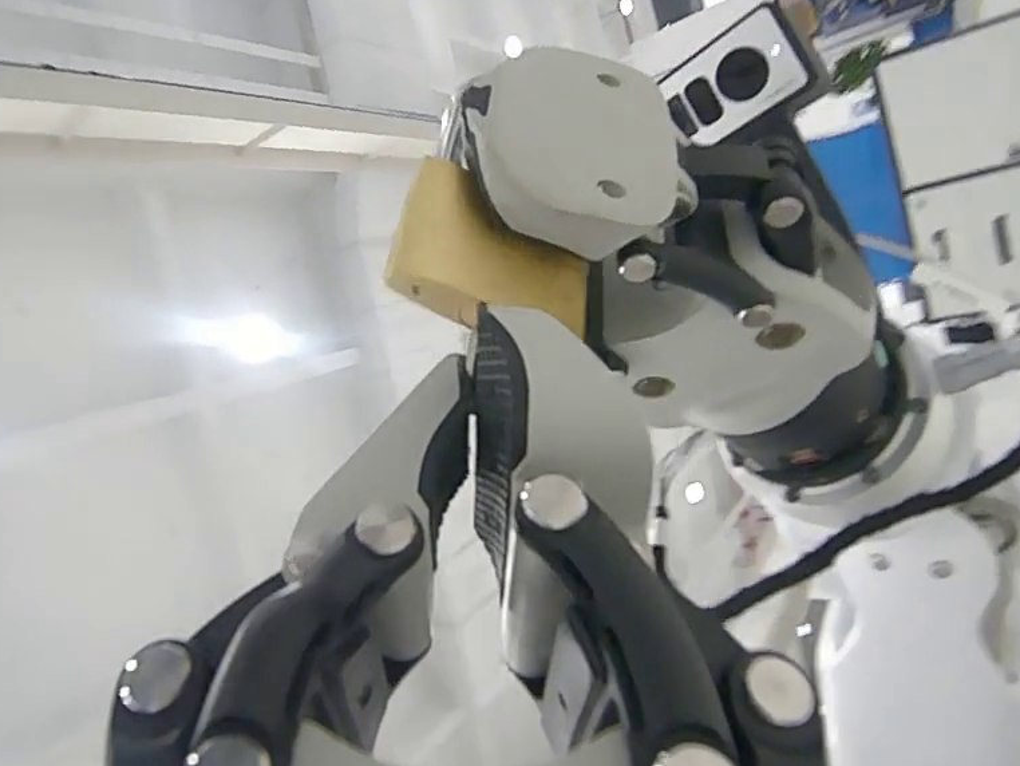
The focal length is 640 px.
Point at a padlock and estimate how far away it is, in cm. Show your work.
Location: (471, 265)
Edge pixels: (401, 215), (586, 308)
Apparent size = √((586 − 401)² + (308 − 215)²) = 207 px
Real size ≈ 4.6 cm
Distance from the camera = focal length × real size / apparent size = 640 × 4.6 / 207 = 14.2 cm
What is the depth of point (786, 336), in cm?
17.1
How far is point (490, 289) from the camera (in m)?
0.131
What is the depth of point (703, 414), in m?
0.196
